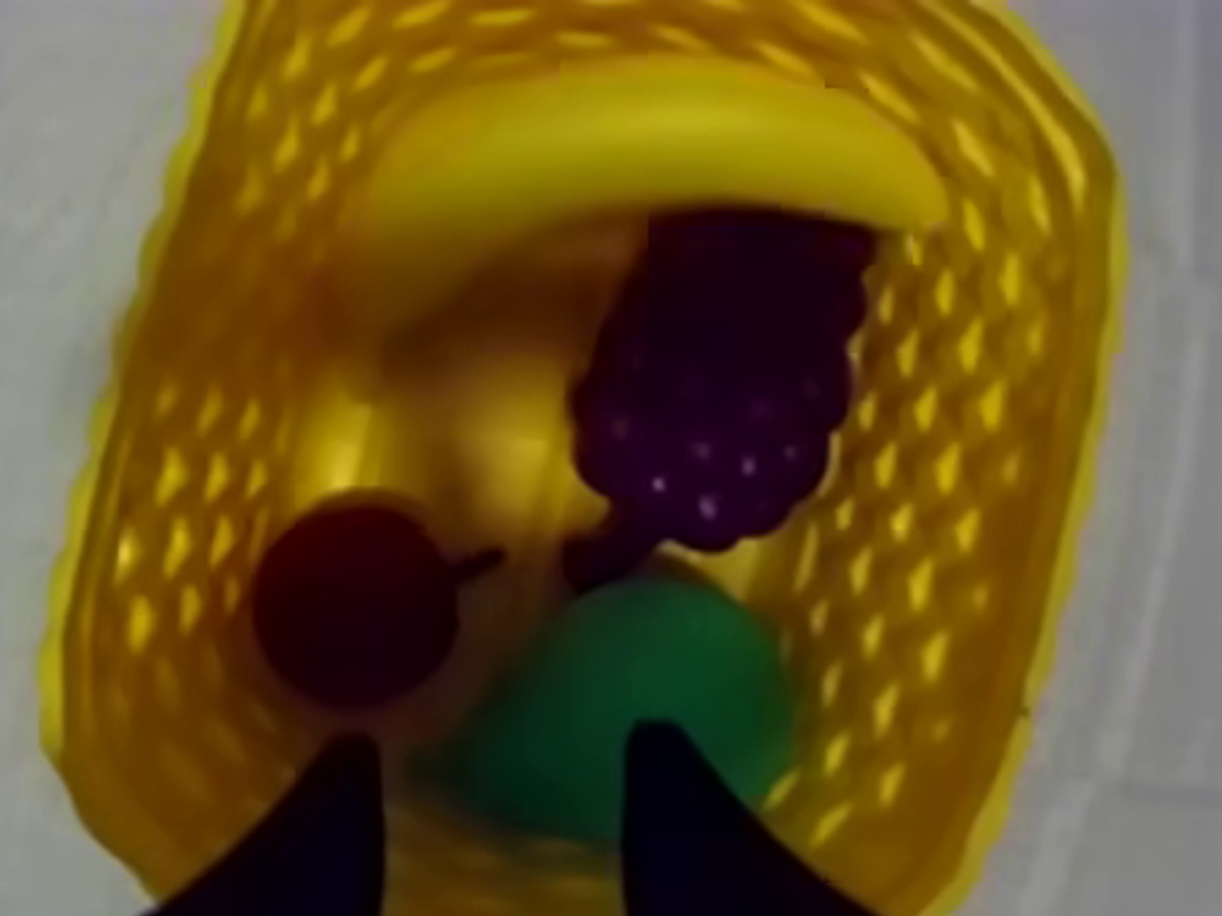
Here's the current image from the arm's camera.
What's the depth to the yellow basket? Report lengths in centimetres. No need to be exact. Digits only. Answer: 21
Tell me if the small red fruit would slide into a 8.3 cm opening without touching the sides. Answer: Yes.
